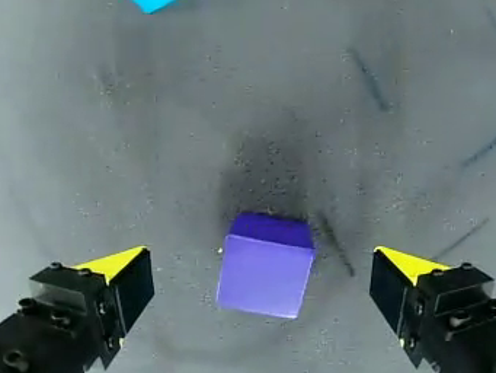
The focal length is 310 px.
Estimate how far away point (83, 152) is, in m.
0.131
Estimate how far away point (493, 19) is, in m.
0.119
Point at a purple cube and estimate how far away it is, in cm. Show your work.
Pixel: (265, 264)
Edges: (223, 257), (310, 272)
Span in pixels = √((310 − 223)² + (272 − 257)²) = 88 px
Real span ≈ 2.9 cm
Distance = focal length × real span / span in pixels = 310 × 2.9 / 88 = 10.2 cm
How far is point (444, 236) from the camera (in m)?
0.123
